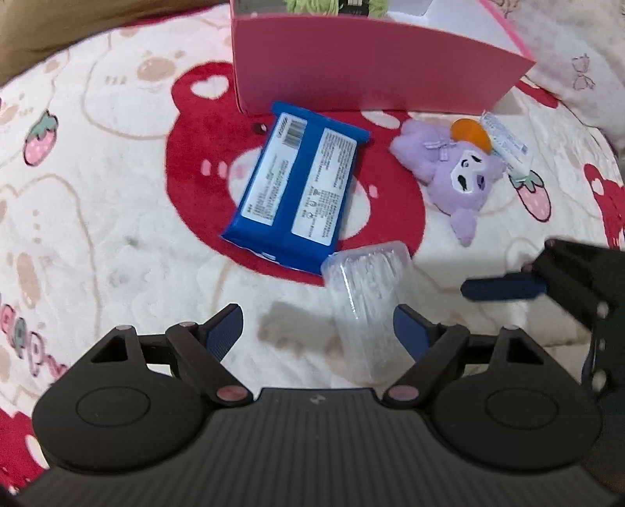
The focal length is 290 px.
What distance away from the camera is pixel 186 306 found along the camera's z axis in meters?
0.18

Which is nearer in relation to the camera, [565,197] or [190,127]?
[190,127]

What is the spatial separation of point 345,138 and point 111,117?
23.2 centimetres

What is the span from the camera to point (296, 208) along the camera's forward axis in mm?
202

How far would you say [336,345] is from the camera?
0.19m

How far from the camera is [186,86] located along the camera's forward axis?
0.24 meters

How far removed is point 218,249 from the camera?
0.20m

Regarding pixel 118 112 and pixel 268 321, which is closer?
pixel 268 321

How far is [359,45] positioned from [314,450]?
220 millimetres

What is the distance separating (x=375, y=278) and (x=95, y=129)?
29.4 centimetres

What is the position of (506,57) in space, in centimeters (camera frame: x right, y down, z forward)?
(16.9, -16.4, 17.8)

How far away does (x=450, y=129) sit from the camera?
254mm

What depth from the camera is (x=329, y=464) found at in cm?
4.0

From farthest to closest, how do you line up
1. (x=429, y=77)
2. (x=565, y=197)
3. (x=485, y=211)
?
(x=565, y=197) → (x=485, y=211) → (x=429, y=77)

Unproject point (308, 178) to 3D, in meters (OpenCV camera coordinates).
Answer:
(-0.006, -0.045, 0.207)

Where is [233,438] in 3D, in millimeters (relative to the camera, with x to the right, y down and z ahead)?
(-16, 38, 46)

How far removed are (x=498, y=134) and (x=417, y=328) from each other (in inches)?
10.31

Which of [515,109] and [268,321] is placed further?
[515,109]

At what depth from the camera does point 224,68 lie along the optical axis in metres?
0.25

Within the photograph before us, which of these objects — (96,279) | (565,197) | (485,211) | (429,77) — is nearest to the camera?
(96,279)

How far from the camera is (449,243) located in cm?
23.3

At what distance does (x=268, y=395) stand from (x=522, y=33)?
52.8 centimetres

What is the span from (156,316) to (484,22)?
1.443 ft
